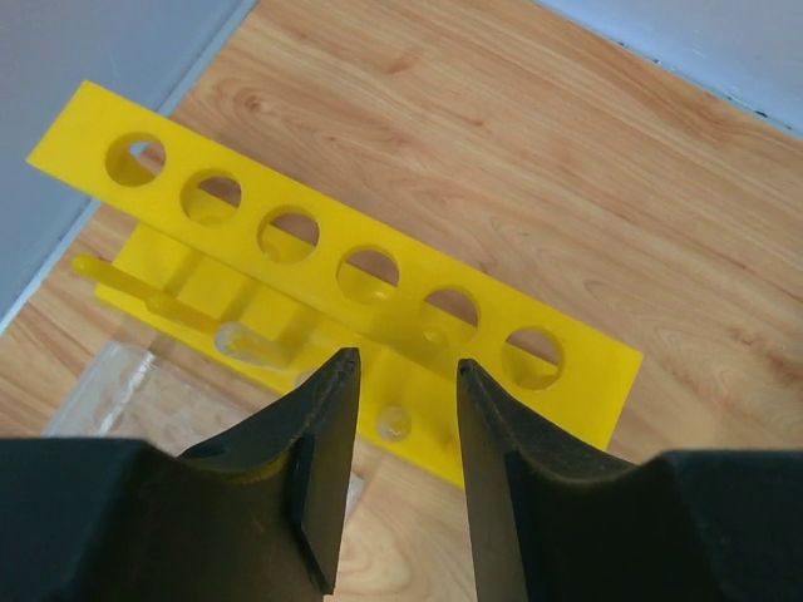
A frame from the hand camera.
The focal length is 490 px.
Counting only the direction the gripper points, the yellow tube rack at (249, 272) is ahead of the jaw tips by 1.3 inches.
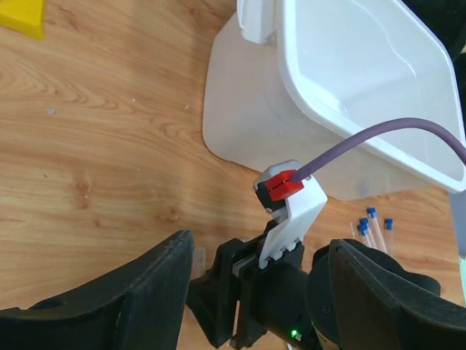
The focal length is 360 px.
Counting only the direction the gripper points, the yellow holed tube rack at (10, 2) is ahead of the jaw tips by 9.8 inches.
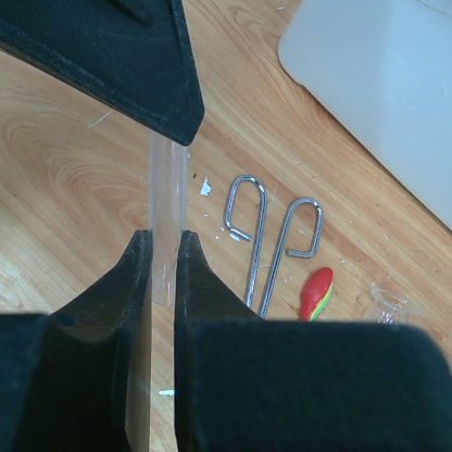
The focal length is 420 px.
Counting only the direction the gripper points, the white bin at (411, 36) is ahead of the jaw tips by 6.0 inches.
